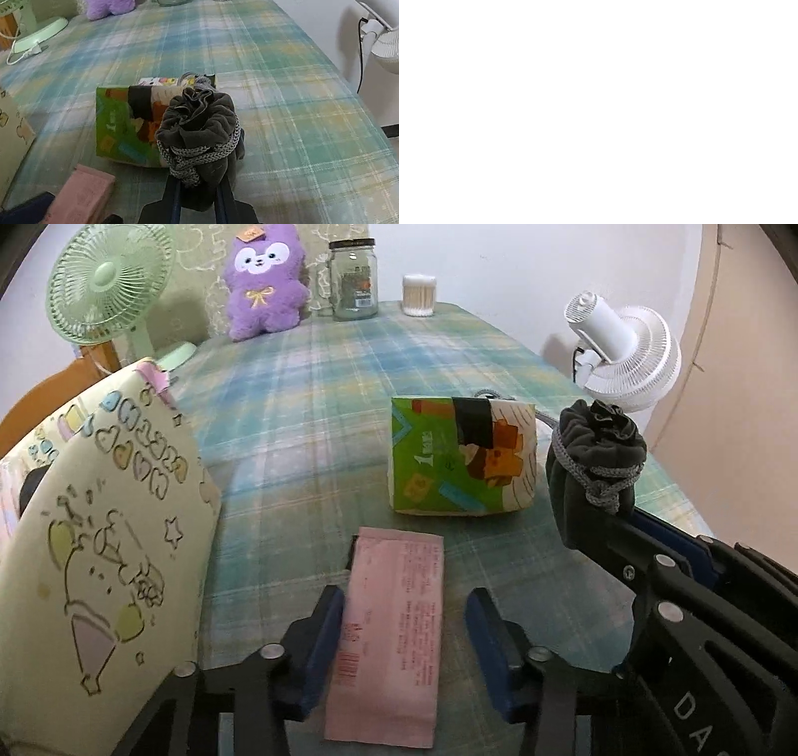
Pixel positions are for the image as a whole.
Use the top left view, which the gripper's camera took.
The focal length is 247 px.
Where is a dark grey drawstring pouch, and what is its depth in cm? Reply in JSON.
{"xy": [199, 126], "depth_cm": 11.5}
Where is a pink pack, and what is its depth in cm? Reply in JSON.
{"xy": [79, 206], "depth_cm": 15.0}
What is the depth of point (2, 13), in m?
0.385
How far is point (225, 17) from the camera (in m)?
0.394
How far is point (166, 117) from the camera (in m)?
0.124
